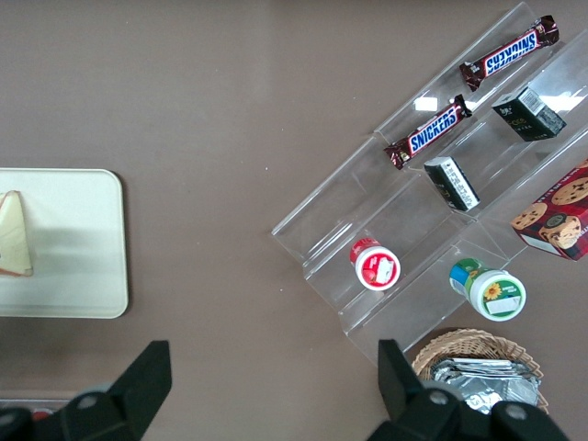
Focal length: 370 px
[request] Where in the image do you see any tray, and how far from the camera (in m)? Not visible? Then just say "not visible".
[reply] (x=84, y=276), 0.62 m
